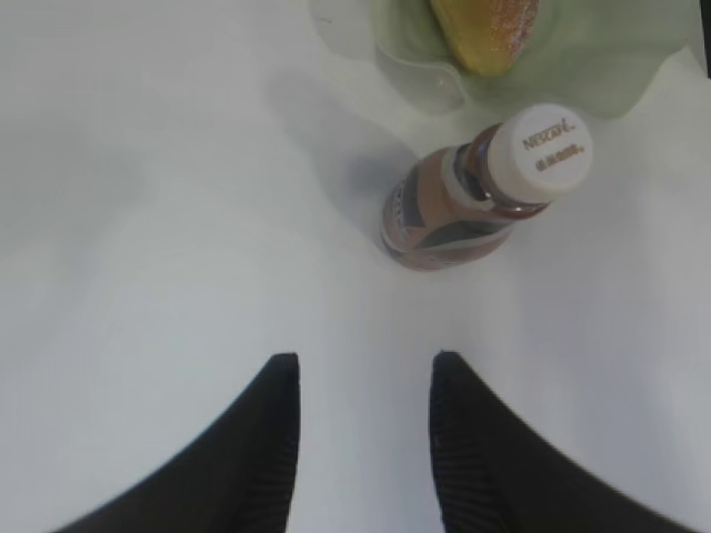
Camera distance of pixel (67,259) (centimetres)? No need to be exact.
31 cm

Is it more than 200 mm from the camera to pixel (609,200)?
yes

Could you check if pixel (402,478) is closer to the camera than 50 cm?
yes

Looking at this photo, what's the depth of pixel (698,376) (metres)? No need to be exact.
0.37 m

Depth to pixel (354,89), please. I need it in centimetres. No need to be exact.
35 cm

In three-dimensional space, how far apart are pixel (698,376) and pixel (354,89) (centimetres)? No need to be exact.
30 cm

